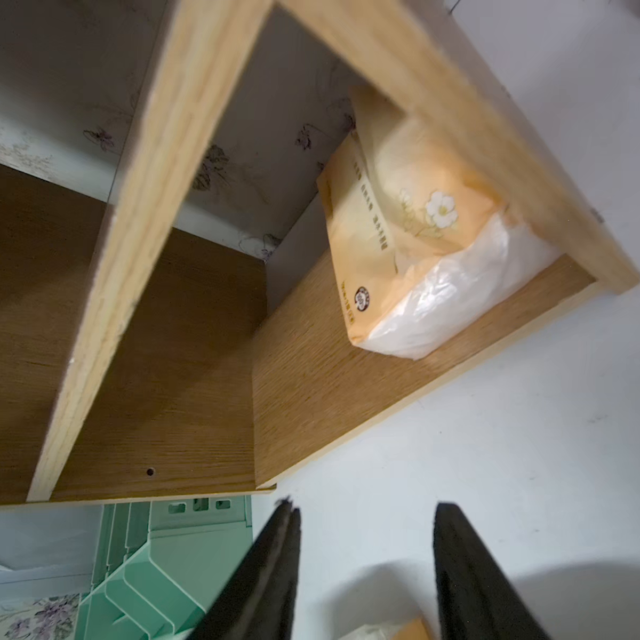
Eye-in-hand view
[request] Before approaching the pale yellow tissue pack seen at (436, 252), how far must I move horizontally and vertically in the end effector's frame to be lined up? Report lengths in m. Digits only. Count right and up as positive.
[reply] (0.03, 0.04)
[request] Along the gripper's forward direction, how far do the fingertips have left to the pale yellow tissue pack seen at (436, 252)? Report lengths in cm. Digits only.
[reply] 8
